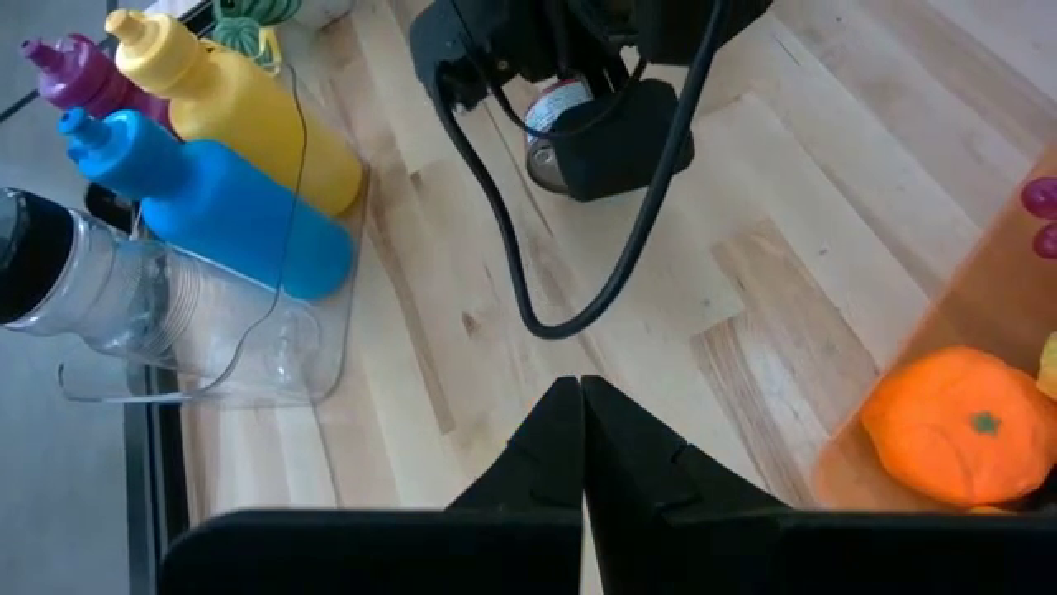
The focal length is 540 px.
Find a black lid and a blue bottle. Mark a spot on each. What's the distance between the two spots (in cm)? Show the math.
Black lid: at (35, 220), depth ≈ 25.4 cm
Blue bottle: at (218, 209), depth ≈ 33.4 cm
Offset in the image plane ≈ 4.6 cm
Depth offset = 33.4 - 25.4 = 8.0 cm
Total distance = √(offset in the image plane² + depth offset²) = √(4.6² + 8.0²) = 9.2 cm
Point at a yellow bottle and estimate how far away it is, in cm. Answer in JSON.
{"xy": [233, 108], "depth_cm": 35.4}
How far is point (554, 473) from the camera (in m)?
0.066
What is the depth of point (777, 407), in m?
0.309
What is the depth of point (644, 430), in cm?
8.0
